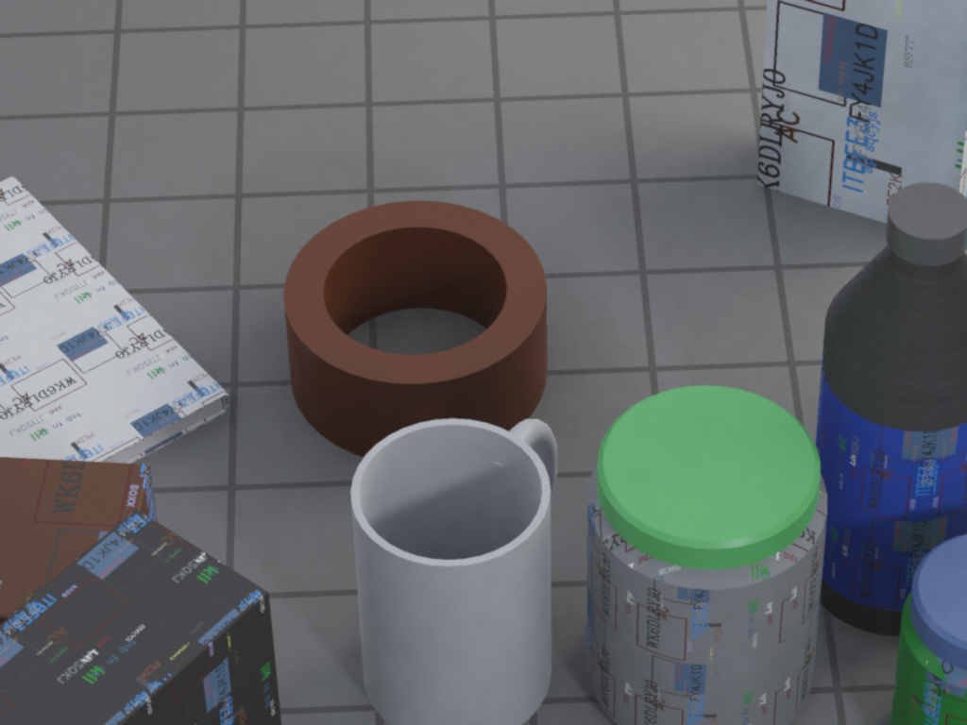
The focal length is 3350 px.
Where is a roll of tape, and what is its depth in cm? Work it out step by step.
Pixel: (407, 276)
Opposite edges: (287, 337), (546, 314)
Span in the image = √((546 − 287)² + (337 − 314)²) = 260 px
Physical span ≈ 10.6 cm
Depth = focal length × physical span / span in the image = 3350 × 10.6 / 260 = 136.6 cm
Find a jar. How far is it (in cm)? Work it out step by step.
Pixel: (704, 561)
Opposite edges: (588, 554), (823, 556)
Span in the image = √((823 − 588)² + (556 − 554)²) = 235 px
Physical span ≈ 8.6 cm
Depth = focal length × physical span / span in the image = 3350 × 8.6 / 235 = 122.6 cm
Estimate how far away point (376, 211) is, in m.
1.416
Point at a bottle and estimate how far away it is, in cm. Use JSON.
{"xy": [895, 410], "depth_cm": 122.1}
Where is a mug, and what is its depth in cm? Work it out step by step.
Pixel: (462, 609)
Opposite edges: (356, 572), (550, 572)
Span in the image = 550 − 356 = 194 px
Physical span ≈ 7.2 cm
Depth = focal length × physical span / span in the image = 3350 × 7.2 / 194 = 124.3 cm
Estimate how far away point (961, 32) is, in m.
1.383
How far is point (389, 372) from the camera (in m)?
1.349
